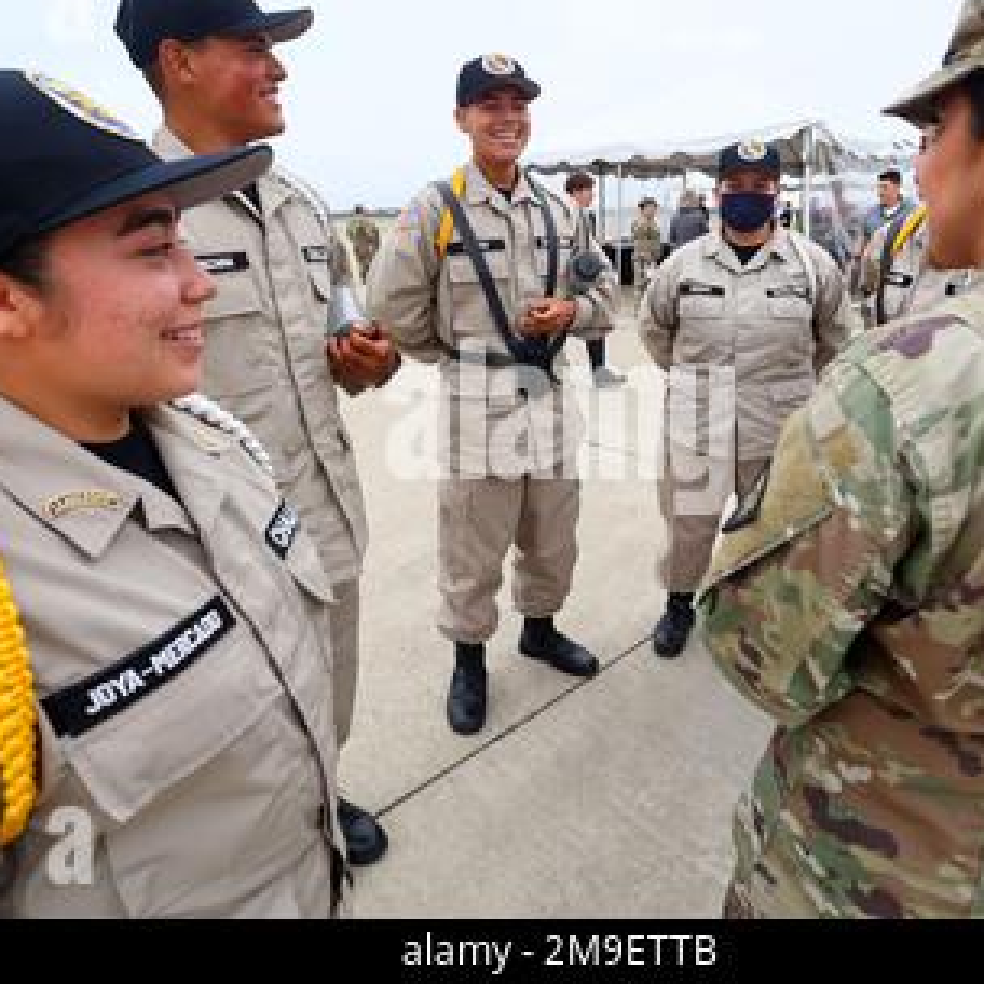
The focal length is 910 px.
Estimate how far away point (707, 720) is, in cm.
214.6
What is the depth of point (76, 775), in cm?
92.2
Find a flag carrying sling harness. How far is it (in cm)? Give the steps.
Pixel: (487, 279)
Opposite edges: (461, 169), (551, 380)
Span in the image = sqrt((551 - 461)**2 + (380 - 169)**2) = 229 px
Actual span ~ 53.8 cm
Depth = focal length * actual span / span in the image = 910 * 53.8 / 229 = 213.8 cm
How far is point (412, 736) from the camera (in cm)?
210.2
